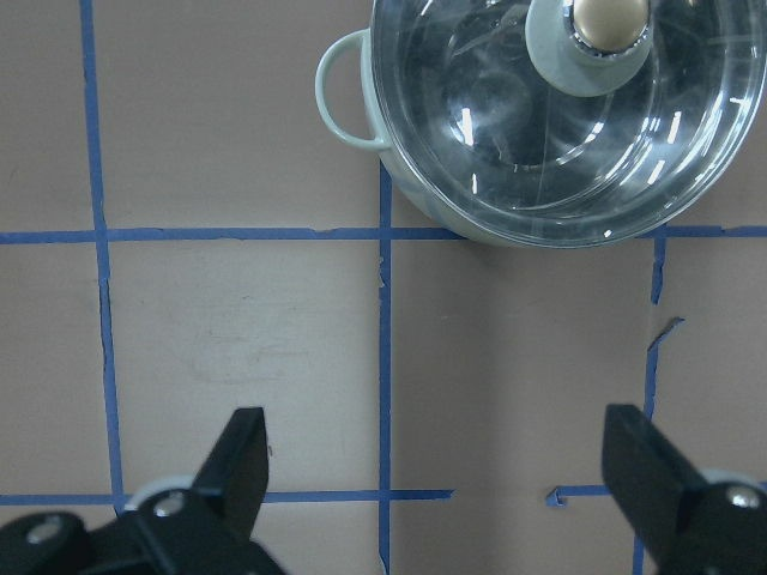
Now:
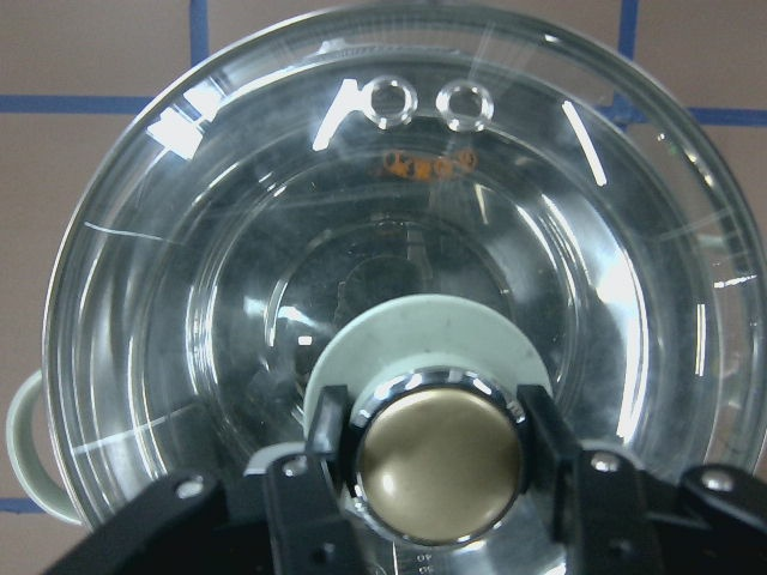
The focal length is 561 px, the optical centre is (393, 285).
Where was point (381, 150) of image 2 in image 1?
out of view
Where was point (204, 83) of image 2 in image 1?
out of view
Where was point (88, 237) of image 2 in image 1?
out of view
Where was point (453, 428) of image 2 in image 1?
out of view
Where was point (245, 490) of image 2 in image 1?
on the gripper
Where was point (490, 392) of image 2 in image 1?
out of view
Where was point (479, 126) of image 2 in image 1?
out of view
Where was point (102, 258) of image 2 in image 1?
out of view
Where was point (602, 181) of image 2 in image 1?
out of view
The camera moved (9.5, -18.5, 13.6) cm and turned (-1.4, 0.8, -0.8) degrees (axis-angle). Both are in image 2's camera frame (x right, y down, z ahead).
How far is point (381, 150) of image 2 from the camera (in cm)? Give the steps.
Same point in image 1: out of view, so can't triangulate
Depth ≈ 19.3 cm
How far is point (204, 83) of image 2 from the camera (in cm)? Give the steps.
Same point in image 1: out of view, so can't triangulate
Depth ≈ 17.7 cm
